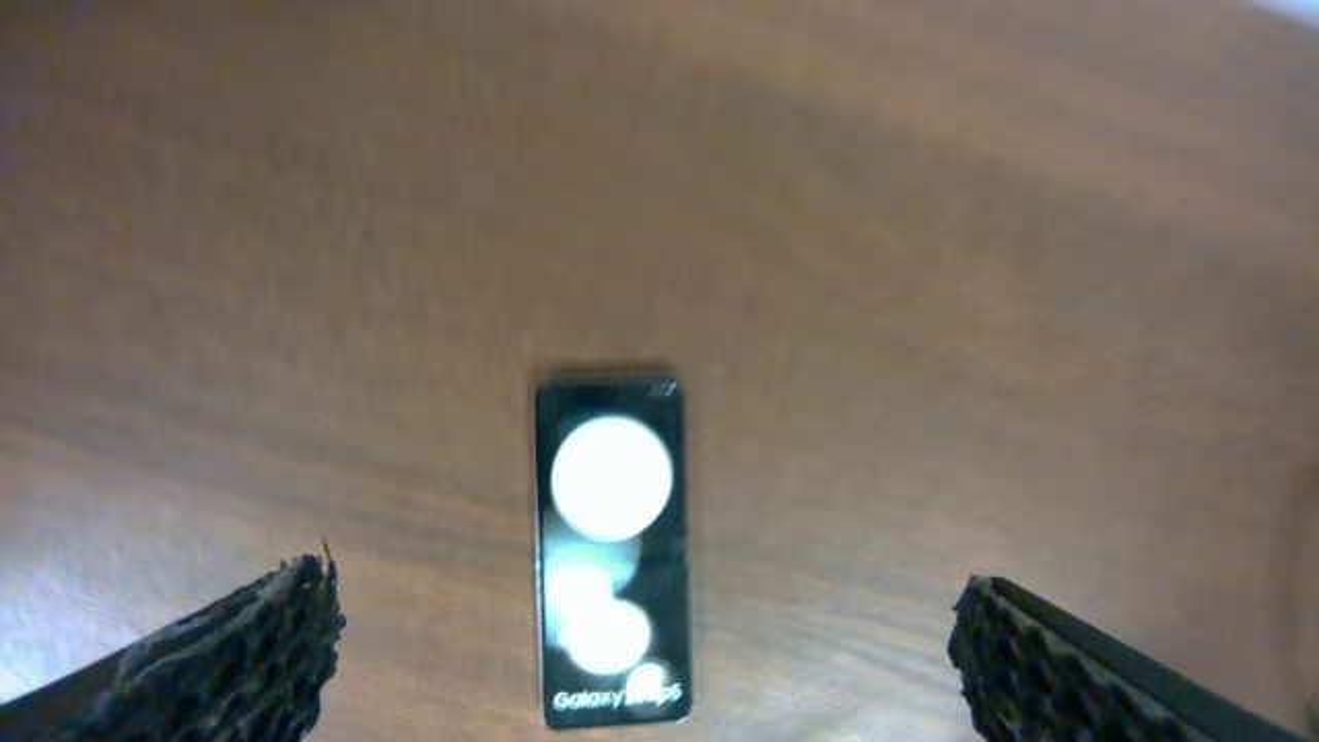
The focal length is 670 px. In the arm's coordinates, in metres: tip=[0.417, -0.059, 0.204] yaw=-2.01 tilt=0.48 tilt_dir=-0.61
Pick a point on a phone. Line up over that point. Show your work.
Phone: pixel (611, 464)
Spot straight below the gripper: (616, 450)
Gap right in the image ≈ -0.002 m
Gap up in the image ≈ -0.007 m
Image right, in the arm's axes = (cos(yaw), sin(yaw)) = (cos(-2.01), sin(-2.01)) = (-0.425, -0.905)
Image up, in the arm's axes = (-sin(yaw), cos(yaw)) = (0.905, -0.425)
Move = gap right × image right + gap up × image up = -0.002 × (-0.425, -0.905) + (-0.007) × (0.905, -0.425) = (-0.005, 0.005) m
New position = tip + move = (0.417, -0.059) + (-0.005, 0.005) = (0.412, -0.054) m
Distance to move = √((-0.005)² + 0.005²) = 0.007 m
Lined up to begin with (within 0.02 m)? 0.007 < 0.02, so yes
